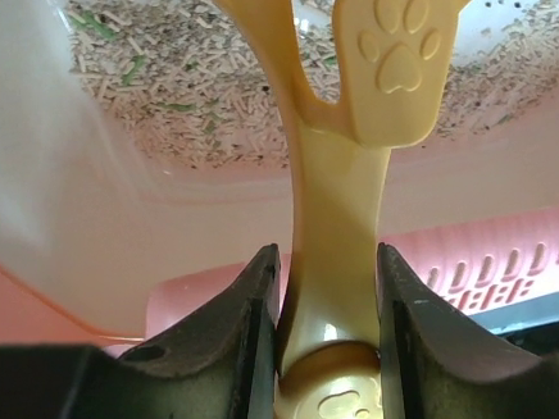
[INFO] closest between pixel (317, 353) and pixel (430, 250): pixel (317, 353)
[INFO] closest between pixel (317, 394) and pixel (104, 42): pixel (317, 394)
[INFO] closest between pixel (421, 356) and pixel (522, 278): pixel (421, 356)
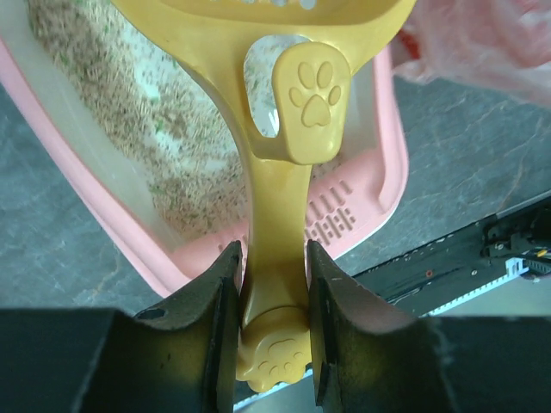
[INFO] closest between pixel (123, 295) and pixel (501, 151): pixel (123, 295)
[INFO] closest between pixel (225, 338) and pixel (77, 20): pixel (225, 338)
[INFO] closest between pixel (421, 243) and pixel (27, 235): pixel (27, 235)
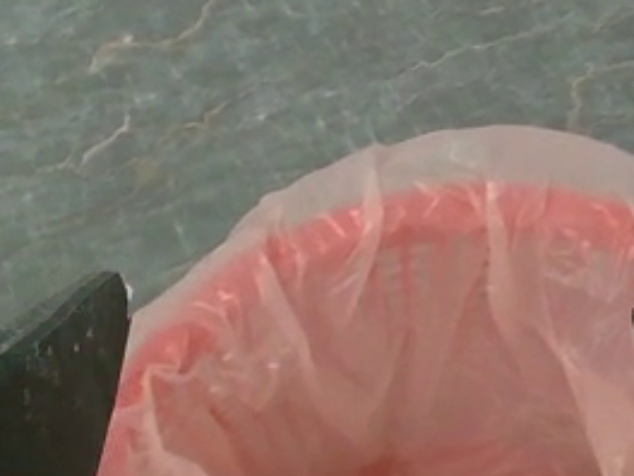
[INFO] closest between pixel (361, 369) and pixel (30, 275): pixel (361, 369)
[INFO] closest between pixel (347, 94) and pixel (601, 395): pixel (601, 395)
